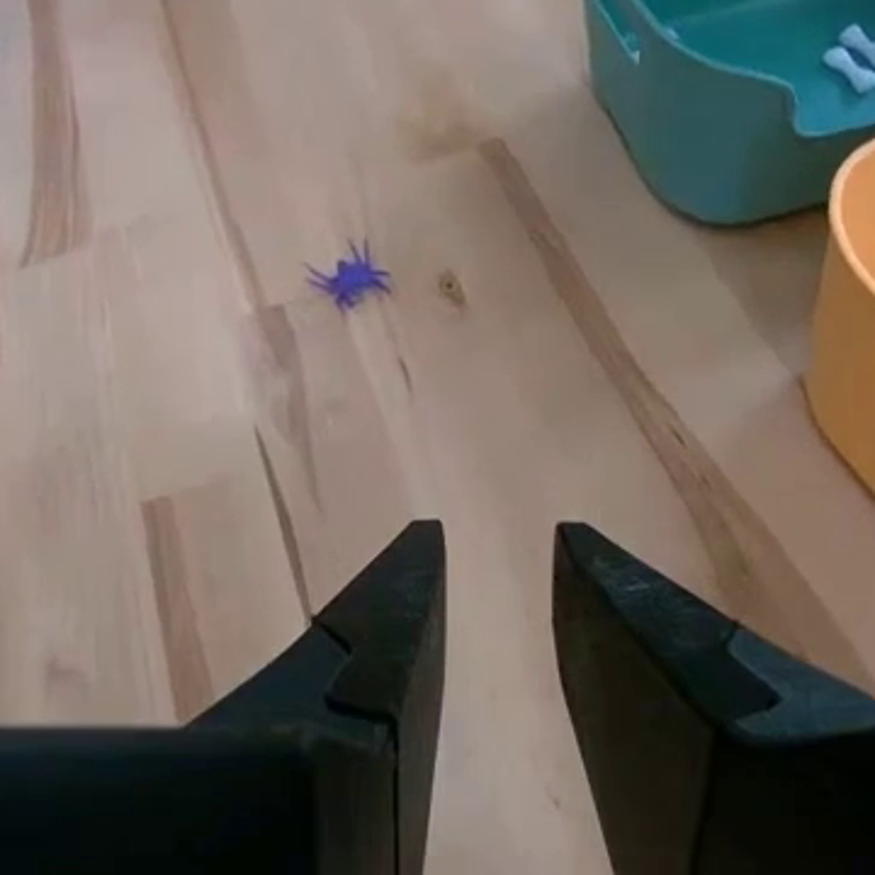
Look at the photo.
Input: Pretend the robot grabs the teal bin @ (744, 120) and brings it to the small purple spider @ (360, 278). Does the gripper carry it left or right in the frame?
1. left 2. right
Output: 1.
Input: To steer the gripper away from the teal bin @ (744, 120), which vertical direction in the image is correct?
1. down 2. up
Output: 1.
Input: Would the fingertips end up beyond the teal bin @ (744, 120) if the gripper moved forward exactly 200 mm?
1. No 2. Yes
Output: 2.
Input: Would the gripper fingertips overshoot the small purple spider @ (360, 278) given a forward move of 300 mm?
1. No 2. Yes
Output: 2.
